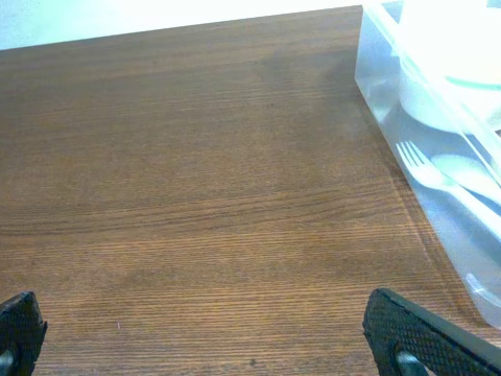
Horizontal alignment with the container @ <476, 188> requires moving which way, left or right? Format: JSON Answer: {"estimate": "right"}
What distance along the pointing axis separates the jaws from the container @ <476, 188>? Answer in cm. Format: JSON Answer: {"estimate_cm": 10.3}
